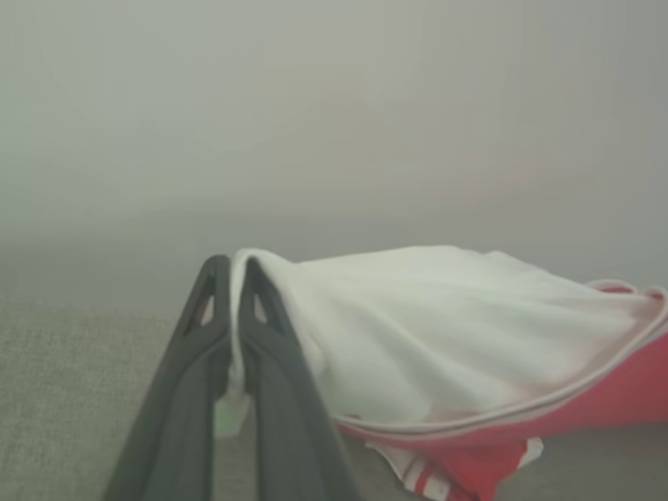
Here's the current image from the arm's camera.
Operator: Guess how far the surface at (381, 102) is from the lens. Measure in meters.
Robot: ~0.303 meters.
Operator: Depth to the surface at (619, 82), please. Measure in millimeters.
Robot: ~319 millimeters.
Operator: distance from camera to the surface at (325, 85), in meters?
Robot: ~0.289 meters.
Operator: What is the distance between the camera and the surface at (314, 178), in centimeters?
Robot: ~33.1 centimeters.
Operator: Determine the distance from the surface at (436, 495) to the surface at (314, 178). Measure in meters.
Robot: ~0.214 meters.
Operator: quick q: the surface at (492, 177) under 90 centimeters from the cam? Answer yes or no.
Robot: Yes.
